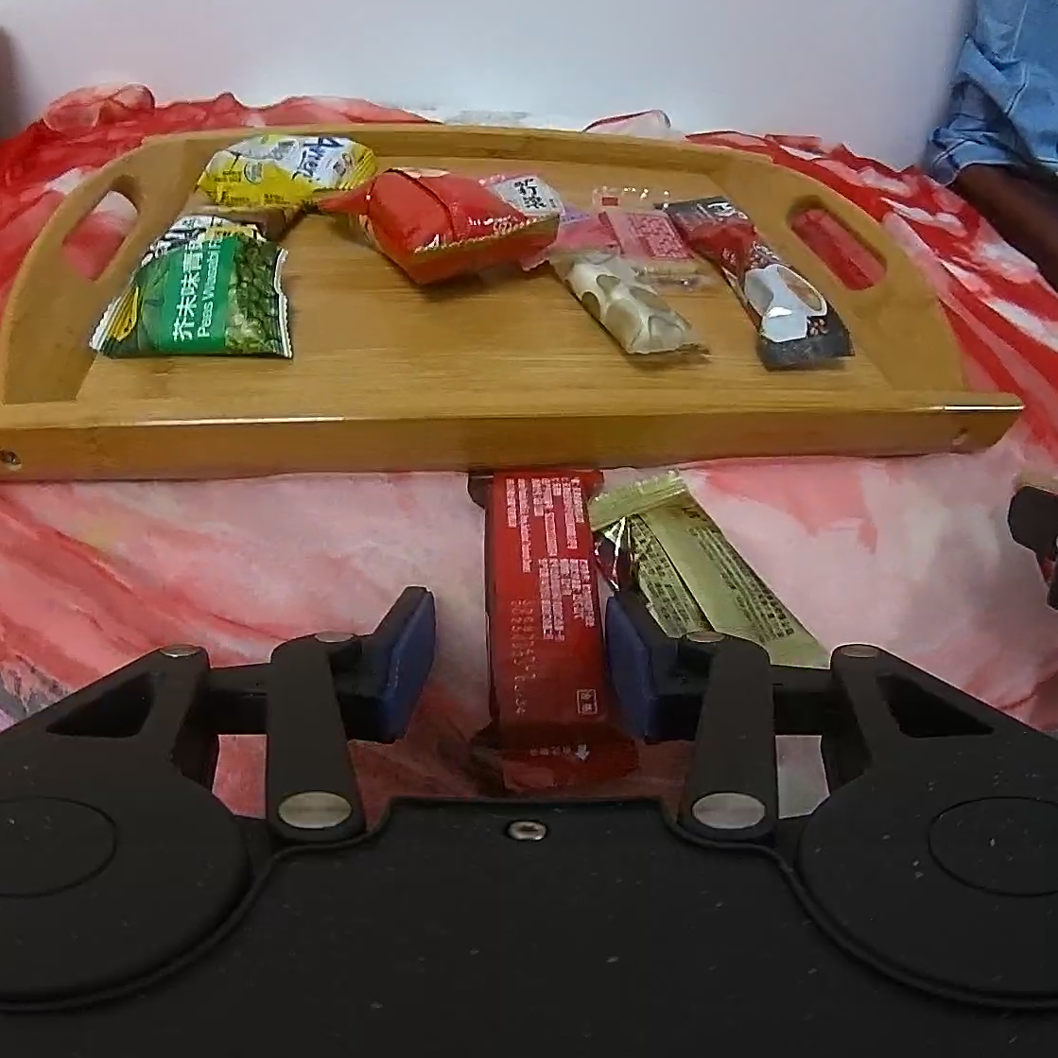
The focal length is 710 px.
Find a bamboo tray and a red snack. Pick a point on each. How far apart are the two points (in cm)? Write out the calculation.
Bamboo tray: pixel (459, 374), depth ≈ 23.1 cm
Red snack: pixel (438, 225), depth ≈ 24.0 cm
Difference across the image ≈ 5.5 cm
Depth difference = 24.0 - 23.1 = 0.9 cm
Straight-line distance = √(difference across the image² + depth difference²) = √(5.5² + 0.9²) = 5.6 cm
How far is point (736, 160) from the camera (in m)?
0.401
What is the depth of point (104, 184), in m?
0.262
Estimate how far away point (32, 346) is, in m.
0.190
